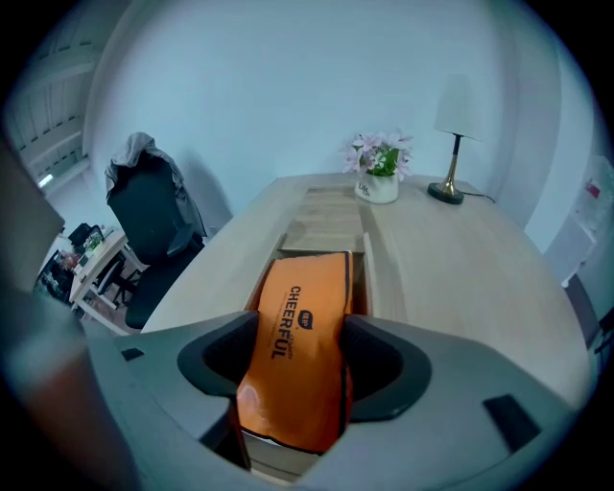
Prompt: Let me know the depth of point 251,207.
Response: 47.0 cm

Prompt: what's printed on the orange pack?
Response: it has the word cheerful printed on it in dark capital letters.

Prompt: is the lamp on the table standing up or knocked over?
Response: the lamp is standing upright.

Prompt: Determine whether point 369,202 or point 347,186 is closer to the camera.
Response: point 347,186

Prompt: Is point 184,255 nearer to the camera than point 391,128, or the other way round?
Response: point 391,128

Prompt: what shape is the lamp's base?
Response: round, like a disc

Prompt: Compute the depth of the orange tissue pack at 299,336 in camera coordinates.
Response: 8.1 cm

